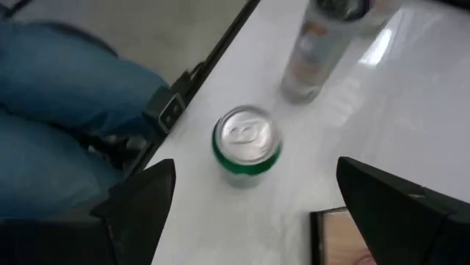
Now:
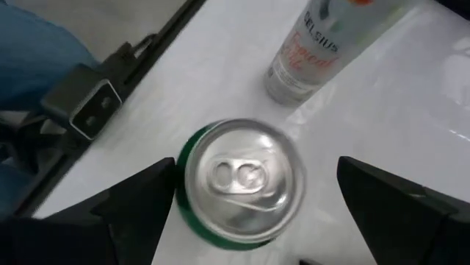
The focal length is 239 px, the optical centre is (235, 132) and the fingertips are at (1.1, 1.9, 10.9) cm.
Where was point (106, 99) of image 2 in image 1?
[176, 106]
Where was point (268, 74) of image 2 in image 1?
[282, 82]
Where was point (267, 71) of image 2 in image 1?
[282, 79]
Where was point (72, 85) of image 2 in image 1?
[159, 99]
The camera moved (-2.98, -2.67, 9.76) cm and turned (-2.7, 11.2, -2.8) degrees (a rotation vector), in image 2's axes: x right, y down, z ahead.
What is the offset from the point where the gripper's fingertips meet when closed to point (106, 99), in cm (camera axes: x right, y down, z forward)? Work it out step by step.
Match in image 1: (176, 106)
Lens distortion: small, but the shift is too small to rely on once the turn is undone
Estimated depth ≈ 18.8 cm
Right of the camera = (x − centre x) × depth / focal length = (106 − 235) × 18.8 / 239 = -10.1 cm
Down from the camera = (y − centre y) × depth / focal length = (99 − 132) × 18.8 / 239 = -2.6 cm
Offset = (right, down, depth) − fingertips = (-10.1, -2.6, 18.8) − (1.1, 1.9, 10.9) = (-11.2, -4.5, 7.9) cm
Is that point where the fingertips would close? no
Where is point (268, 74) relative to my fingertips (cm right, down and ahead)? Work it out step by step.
Match in image 1: (282, 82)
Lens distortion: small
Without the rotation = (282, 82) rotated by (2.7, -11.2, 2.8) degrees = (238, 72)
Disparity in x = 238 − 268 = -30 px
Pixels from centre = 238 − 235 = 3 px
Depth = (focal length × move right − pixels from centre × move ahead) / disparity = (239 × (-2.98) − 3 × 9.76) / (-30) = (-712.22 − 29.28) / (-30) = -741.5 / (-30) = 24.7 cm
Right of the camera = (x − centre x) × depth / focal length = (268 − 235) × 24.7 / 239 = 3.4 cm
Down from the camera = (y − centre y) × depth / focal length = (74 − 132) × 24.7 / 239 = -6.0 cm
Offset = (right, down, depth) − fingertips = (3.4, -6.0, 24.7) − (1.1, 1.9, 10.9) = (2.3, -7.9, 13.8) cm
Is that point where the fingertips would close? no
